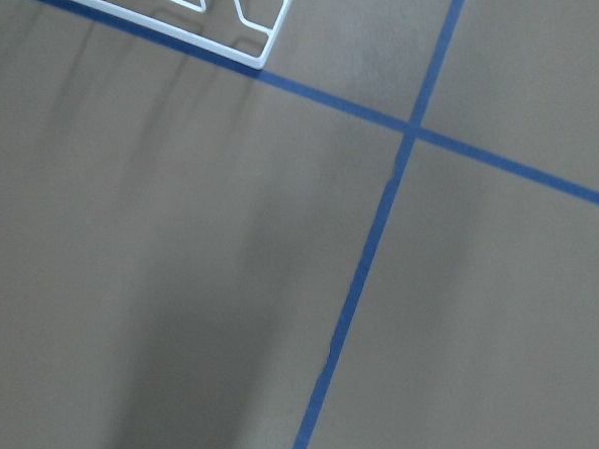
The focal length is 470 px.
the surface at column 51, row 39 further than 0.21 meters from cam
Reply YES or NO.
YES.

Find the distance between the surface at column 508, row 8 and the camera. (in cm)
39.1 centimeters.

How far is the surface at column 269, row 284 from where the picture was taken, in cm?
35.8 centimeters.

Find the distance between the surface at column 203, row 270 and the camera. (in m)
0.358 meters.

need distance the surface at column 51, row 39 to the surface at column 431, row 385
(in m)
0.407 meters.

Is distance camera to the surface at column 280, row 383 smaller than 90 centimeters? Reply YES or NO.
YES.

